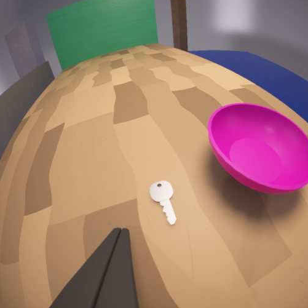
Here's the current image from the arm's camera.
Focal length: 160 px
### where's the bowl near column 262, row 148 from the tool tip, lateral vertical and depth
Right 14.3 centimetres / up 5.0 centimetres / forward 6.4 centimetres

### Could you work out the full three-part move from my fingertips to the key?
Right 3.2 centimetres / up 1.3 centimetres / forward 2.7 centimetres

